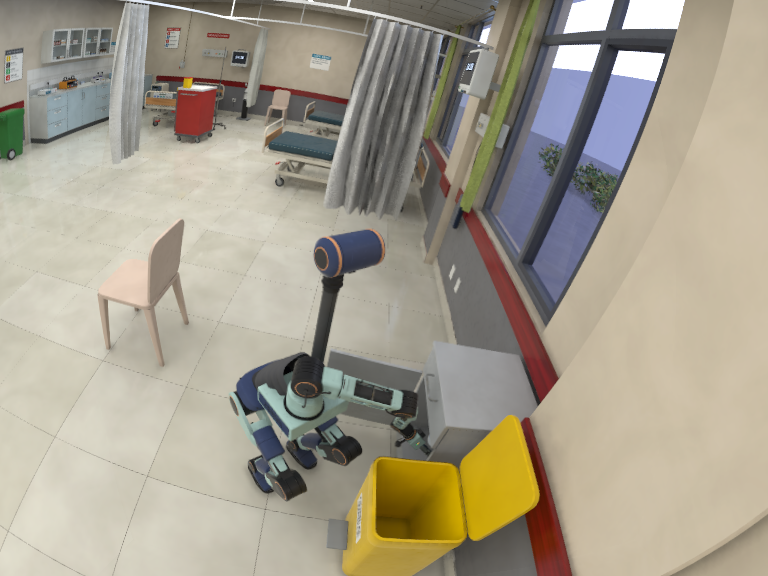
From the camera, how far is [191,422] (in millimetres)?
1694

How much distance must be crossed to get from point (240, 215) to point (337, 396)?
10.024 ft

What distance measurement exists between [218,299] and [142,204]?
1929mm

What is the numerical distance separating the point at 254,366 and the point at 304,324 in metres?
0.539

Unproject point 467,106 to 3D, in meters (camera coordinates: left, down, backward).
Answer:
(-0.804, -1.748, -3.230)

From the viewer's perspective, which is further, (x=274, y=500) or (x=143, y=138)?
(x=143, y=138)

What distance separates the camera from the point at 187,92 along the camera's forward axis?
16.222 ft

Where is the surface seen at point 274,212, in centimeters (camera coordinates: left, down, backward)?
(120.7, -83.2, -392.1)

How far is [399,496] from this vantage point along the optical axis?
4.555ft

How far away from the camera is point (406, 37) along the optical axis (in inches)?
103.43

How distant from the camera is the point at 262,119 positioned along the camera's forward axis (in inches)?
308.98

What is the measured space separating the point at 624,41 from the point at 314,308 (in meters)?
2.594

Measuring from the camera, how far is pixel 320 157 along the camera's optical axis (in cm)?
430.5

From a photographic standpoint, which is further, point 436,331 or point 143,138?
point 143,138

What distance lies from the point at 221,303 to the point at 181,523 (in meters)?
1.601

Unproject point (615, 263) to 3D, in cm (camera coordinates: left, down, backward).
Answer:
(-84.2, -8.9, -117.1)

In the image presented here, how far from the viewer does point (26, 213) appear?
2.670m

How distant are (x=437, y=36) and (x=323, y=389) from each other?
294.0 centimetres

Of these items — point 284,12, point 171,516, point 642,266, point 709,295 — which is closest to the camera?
point 709,295

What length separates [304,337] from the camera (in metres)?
2.470

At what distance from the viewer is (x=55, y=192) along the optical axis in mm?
3153

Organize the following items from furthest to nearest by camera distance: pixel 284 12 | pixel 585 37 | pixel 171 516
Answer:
pixel 284 12 > pixel 585 37 > pixel 171 516

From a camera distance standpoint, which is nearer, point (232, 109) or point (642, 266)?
point (642, 266)
